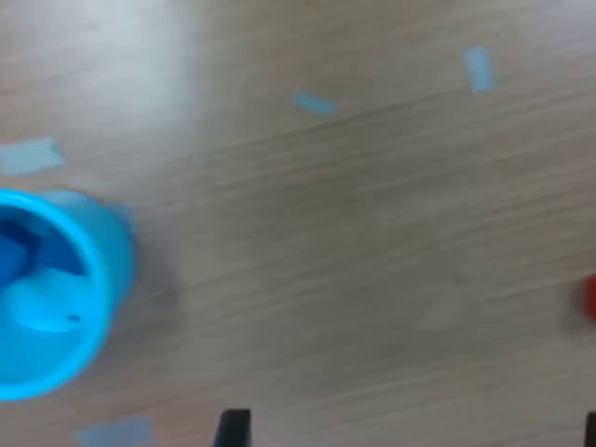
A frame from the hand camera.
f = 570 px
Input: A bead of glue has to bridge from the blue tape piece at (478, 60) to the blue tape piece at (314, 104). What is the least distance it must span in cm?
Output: 7.4 cm.
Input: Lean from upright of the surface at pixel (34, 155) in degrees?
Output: 89°.
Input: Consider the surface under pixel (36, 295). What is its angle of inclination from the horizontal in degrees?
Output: 4°.
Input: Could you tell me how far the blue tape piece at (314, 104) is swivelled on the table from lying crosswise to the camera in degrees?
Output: 17°.
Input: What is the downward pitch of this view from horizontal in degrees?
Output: 79°.
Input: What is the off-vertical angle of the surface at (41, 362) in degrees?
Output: 3°.
